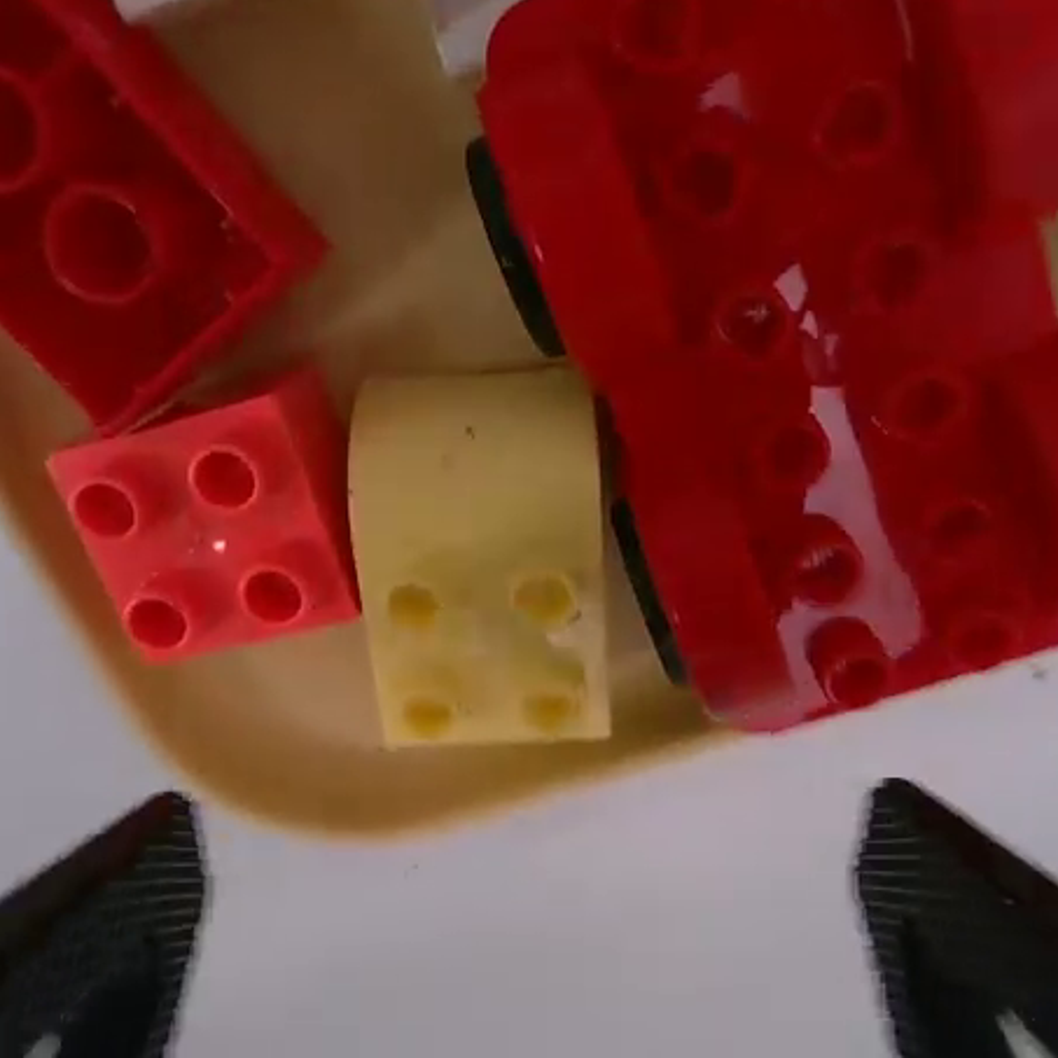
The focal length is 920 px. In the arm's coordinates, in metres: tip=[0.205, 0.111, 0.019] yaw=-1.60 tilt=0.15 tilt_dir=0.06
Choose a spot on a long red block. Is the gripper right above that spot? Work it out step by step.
Long red block: at (45, 159)
Where the gripper would land: (536, 681)
Offset right in the image ≈ -0.055 m
Offset up in the image ≈ 0.068 m
Image right, in the arm's axes = (cos(yaw), sin(yaw)) = (cos(-1.60), sin(-1.60)) = (-0.029, -1.000)
Image up, in the arm's axes = (-sin(yaw), cos(yaw)) = (1.000, -0.029)
Move = offset right × image right + offset up × image up = -0.055 × (-0.029, -1.000) + 0.068 × (1.000, -0.029) = (0.070, 0.053) m
Target = tip + move = (0.205, 0.111) + (0.070, 0.053) = (0.275, 0.164) m
Distance to move = √(0.070² + 0.053²) = 0.088 m
Lined up (within 0.02 m)? 0.088 ≥ 0.02, so no
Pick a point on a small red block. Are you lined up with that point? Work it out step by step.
Small red block: at (209, 514)
Where the gripper would land: (536, 681)
Offset right in the image ≈ -0.044 m
Offset up in the image ≈ 0.024 m
Image right, in the arm's axes = (cos(yaw), sin(yaw)) = (cos(-1.60), sin(-1.60)) = (-0.029, -1.000)
Image up, in the arm's axes = (-sin(yaw), cos(yaw)) = (1.000, -0.029)
Move = offset right × image right + offset up × image up = -0.044 × (-0.029, -1.000) + 0.024 × (1.000, -0.029) = (0.025, 0.043) m
Target = tip + move = (0.205, 0.111) + (0.025, 0.043) = (0.230, 0.154) m
Distance to move = √(0.025² + 0.043²) = 0.050 m
Lined up (within 0.02 m)? 0.050 ≥ 0.02, so no
